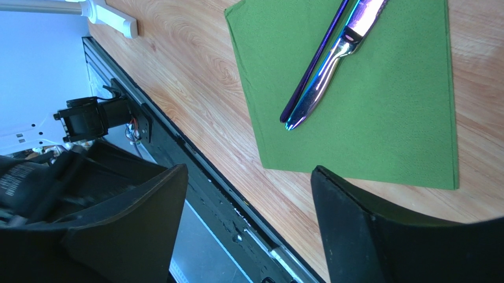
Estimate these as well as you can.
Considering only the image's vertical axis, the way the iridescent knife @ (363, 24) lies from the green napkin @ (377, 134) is up.
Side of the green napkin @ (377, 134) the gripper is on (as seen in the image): left
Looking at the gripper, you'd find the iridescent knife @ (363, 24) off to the right in this shot.
